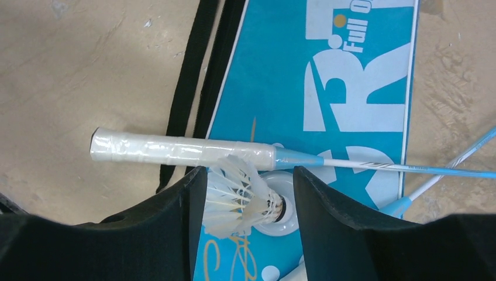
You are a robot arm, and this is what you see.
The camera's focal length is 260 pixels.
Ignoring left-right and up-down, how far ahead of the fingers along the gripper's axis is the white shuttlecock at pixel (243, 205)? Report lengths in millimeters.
5 mm
